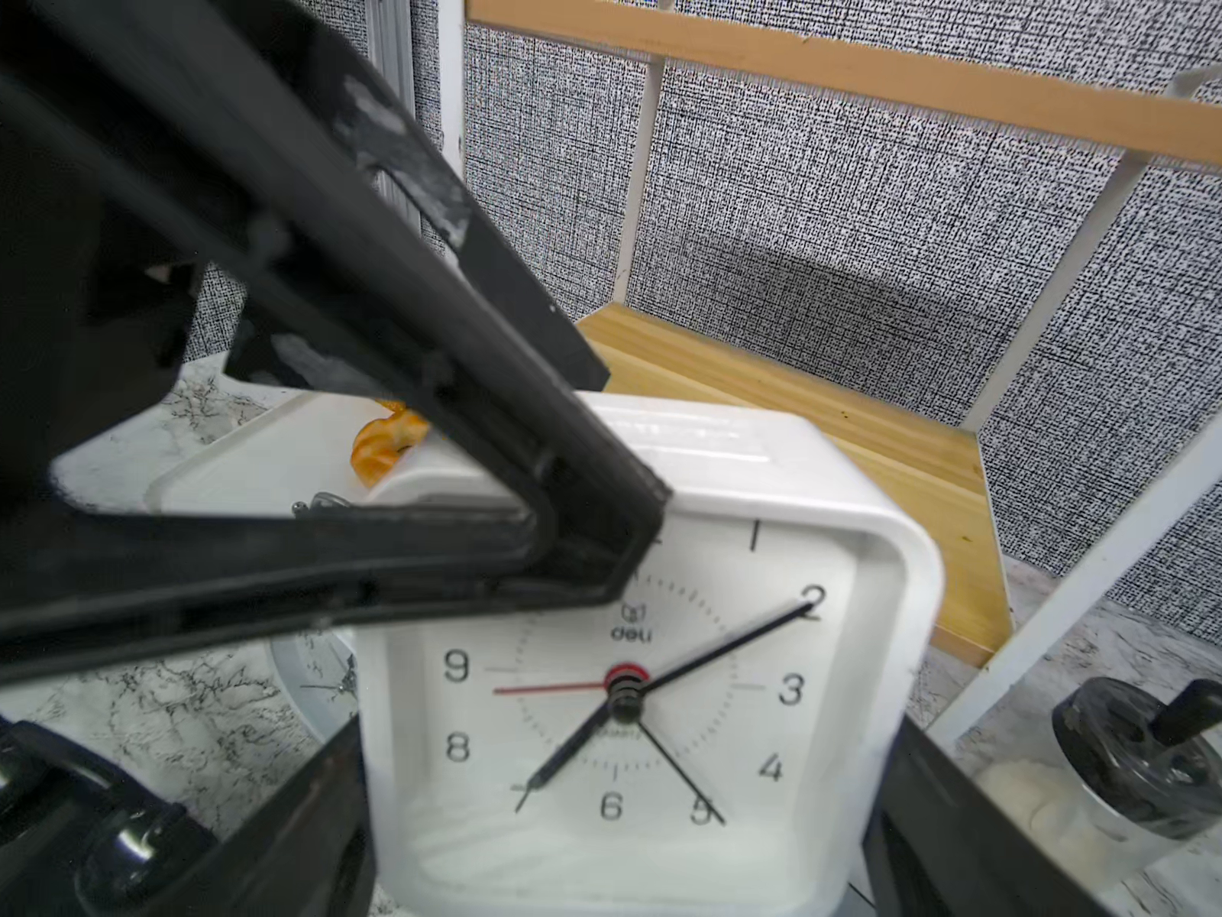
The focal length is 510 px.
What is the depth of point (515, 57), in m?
0.638
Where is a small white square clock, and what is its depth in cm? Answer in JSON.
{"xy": [686, 781], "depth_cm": 8.5}
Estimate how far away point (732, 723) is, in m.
0.083
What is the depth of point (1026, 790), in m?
0.285
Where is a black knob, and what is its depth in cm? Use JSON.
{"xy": [1205, 704], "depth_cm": 23.4}
